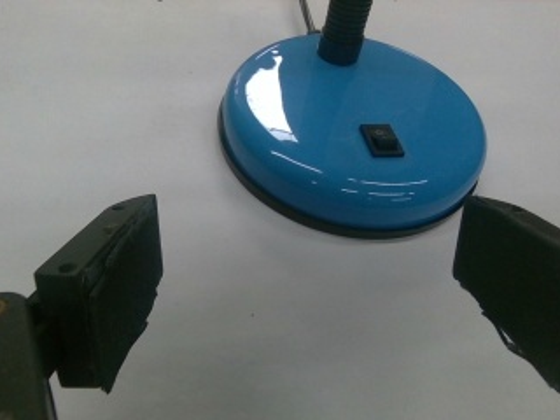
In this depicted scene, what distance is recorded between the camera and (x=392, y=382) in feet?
0.441

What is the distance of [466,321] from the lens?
0.153m

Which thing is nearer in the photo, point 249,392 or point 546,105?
point 249,392

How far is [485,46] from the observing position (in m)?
0.305

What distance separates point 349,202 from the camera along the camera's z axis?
0.163 m

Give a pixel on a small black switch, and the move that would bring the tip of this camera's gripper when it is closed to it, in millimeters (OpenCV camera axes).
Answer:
(384, 140), offset (41, -34, 63)

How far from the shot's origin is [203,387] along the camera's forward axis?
4.94 inches

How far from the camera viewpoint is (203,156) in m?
0.193

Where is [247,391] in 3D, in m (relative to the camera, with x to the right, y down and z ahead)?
(-0.011, 0.061, 0.126)

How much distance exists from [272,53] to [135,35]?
0.108m

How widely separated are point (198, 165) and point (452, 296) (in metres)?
0.130

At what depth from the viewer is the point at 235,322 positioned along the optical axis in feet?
0.462

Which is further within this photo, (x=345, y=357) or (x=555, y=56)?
(x=555, y=56)

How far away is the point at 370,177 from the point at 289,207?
0.123ft

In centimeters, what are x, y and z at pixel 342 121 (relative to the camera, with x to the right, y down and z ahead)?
(3.0, -4.3, 18.5)

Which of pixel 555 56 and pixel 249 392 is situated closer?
pixel 249 392

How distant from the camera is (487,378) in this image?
139 millimetres

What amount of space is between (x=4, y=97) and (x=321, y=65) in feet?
0.577
